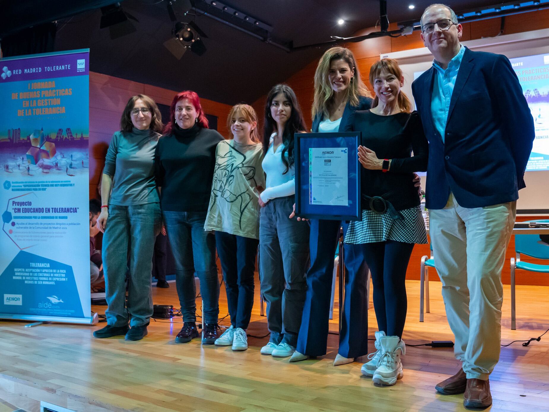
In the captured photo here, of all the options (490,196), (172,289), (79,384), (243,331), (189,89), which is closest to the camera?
(490,196)

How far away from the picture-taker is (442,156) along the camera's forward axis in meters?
2.04

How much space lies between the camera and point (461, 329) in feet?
6.85

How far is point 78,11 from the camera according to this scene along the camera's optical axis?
4.17 m

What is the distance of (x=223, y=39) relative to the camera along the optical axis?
634cm

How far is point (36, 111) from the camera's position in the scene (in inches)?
151

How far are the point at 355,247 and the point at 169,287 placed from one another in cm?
379

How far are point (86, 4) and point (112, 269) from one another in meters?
2.31

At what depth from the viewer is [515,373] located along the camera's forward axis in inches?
92.3

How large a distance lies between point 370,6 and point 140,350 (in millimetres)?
5283

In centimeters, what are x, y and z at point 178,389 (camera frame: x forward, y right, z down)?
(219, -43, 82)

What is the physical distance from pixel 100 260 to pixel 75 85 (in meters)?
2.03

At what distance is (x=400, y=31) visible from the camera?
6176 millimetres

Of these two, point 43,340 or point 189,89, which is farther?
point 189,89

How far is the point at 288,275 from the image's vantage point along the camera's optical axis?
2727 mm

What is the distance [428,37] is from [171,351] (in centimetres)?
218

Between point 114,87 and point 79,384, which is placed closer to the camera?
point 79,384

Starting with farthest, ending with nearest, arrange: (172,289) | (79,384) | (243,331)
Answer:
(172,289)
(243,331)
(79,384)

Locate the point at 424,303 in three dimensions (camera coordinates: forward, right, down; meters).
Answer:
(4.21, 1.28, 0.83)

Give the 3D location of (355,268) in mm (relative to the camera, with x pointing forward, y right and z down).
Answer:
(2482, 411, 317)

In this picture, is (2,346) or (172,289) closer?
(2,346)

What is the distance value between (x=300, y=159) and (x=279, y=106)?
42cm

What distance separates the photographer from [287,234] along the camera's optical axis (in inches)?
107
